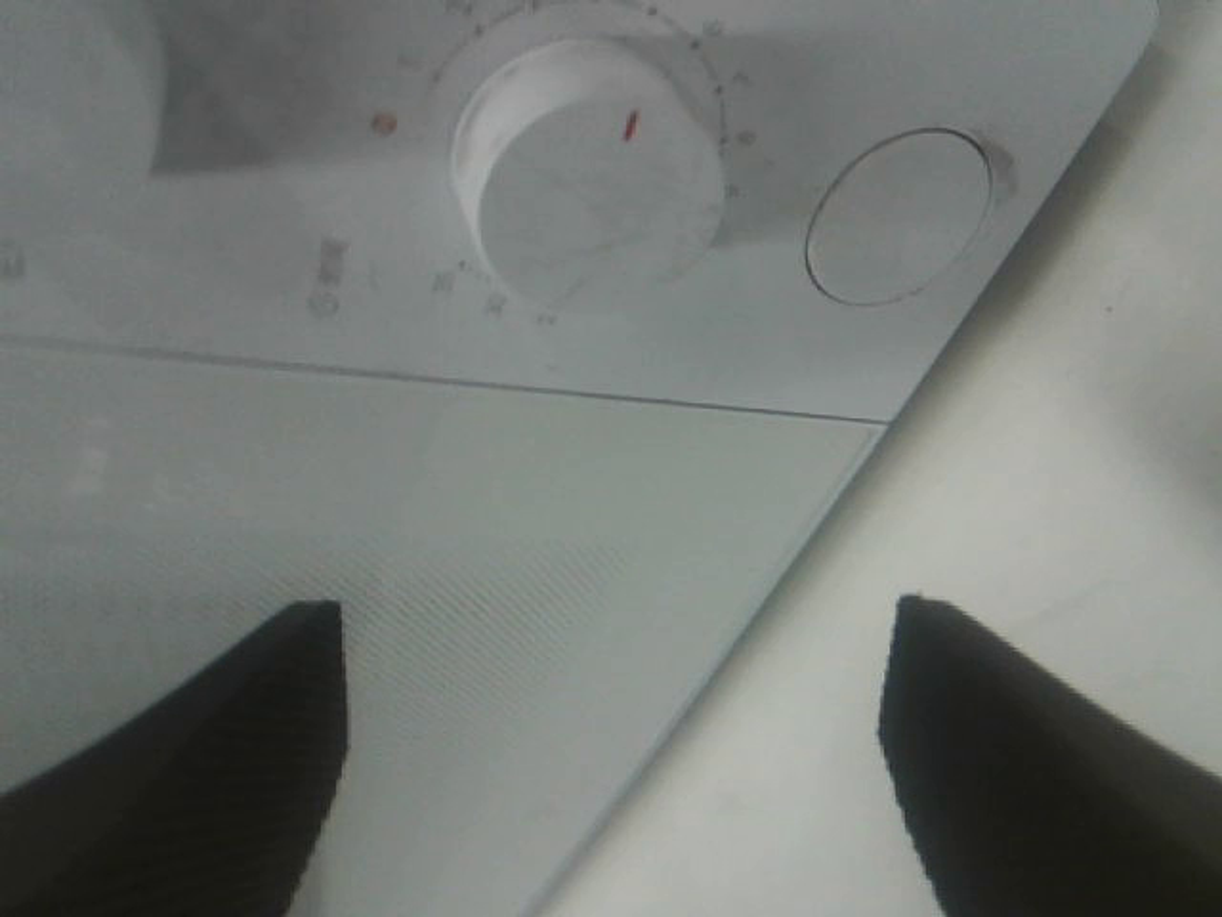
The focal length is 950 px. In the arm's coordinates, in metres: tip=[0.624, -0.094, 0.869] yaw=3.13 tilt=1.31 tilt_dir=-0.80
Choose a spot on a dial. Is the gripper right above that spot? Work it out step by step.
Dial: at (589, 163)
Where the gripper would land: (1216, 703)
Offset right in the image: about 0.016 m (measured in the arm's xy plane; from this camera angle, the point appears left of the landing spot)
Offset up in the image: about 0.063 m
Image right, in the arm's axes = (cos(yaw), sin(yaw)) = (cos(3.13), sin(3.13)) = (-1.000, 0.012)
Image up, in the arm's axes = (-sin(yaw), cos(yaw)) = (-0.012, -1.000)
Move = offset right * image right + offset up * image up = 0.016 * (-1.000, 0.012) + 0.063 * (-0.012, -1.000) = (-0.017, -0.063) m
New position = tip + move = (0.624, -0.094) + (-0.017, -0.063) = (0.607, -0.157) m
Length of the move = sqrt((-0.017)^2 + (-0.063)^2) = 0.065 m
Lined up (within 0.02 m)? 0.065 >= 0.02, so no
